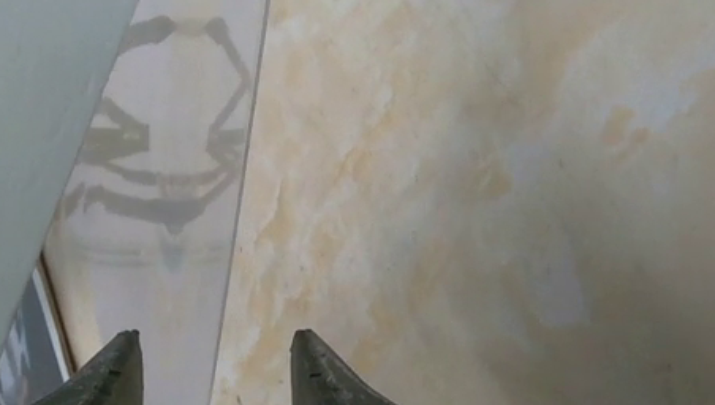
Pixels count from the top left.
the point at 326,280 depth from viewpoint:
8 in.
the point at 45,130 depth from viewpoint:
3 in.
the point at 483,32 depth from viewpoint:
6 in.
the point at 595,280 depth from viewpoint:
5 in.
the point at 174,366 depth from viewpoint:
11 in.
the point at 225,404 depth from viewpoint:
9 in.
